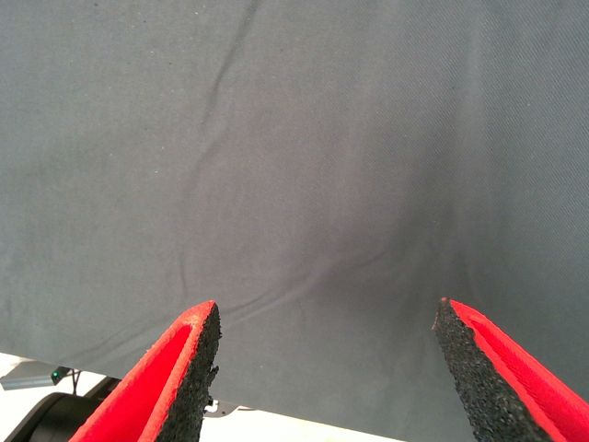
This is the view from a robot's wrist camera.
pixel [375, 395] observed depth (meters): 0.24
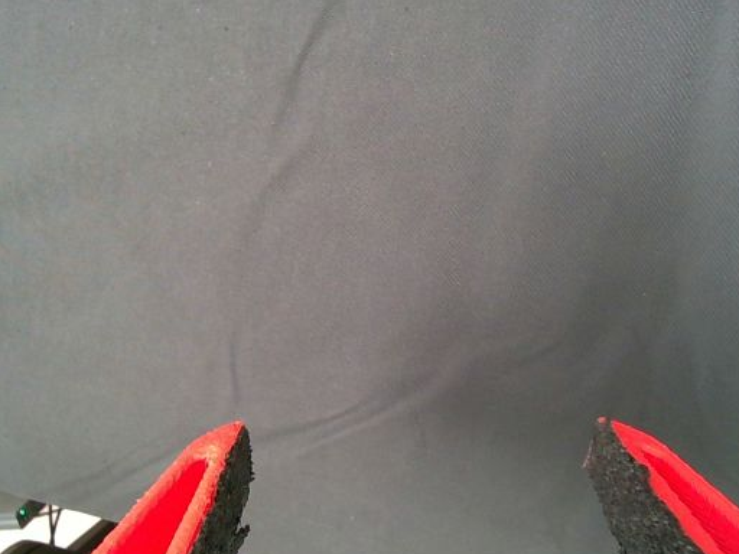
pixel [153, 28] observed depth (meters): 0.19
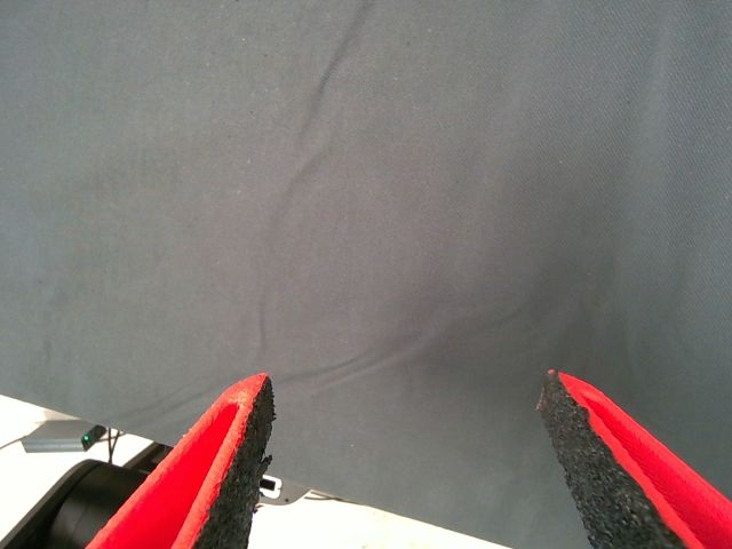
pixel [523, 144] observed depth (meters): 0.18
